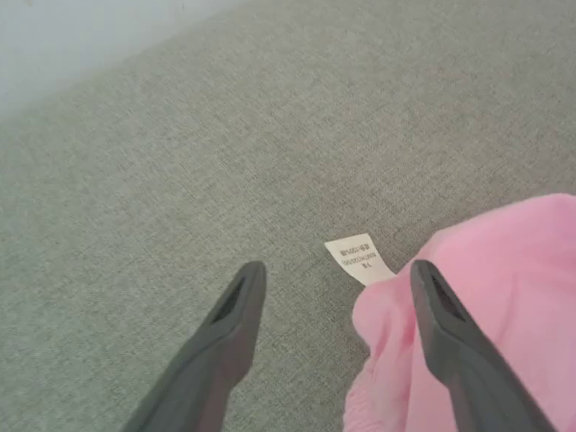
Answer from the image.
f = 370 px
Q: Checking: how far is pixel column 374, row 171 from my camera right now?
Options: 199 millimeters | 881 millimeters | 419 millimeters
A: 199 millimeters
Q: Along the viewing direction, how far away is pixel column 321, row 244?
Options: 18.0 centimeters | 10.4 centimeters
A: 18.0 centimeters
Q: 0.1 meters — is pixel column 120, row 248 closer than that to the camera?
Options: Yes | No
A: No
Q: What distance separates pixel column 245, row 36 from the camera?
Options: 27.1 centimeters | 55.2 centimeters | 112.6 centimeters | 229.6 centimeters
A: 27.1 centimeters
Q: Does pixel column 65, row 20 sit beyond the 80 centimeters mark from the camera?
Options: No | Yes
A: No
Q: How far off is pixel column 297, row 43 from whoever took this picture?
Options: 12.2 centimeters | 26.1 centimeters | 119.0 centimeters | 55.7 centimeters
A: 26.1 centimeters
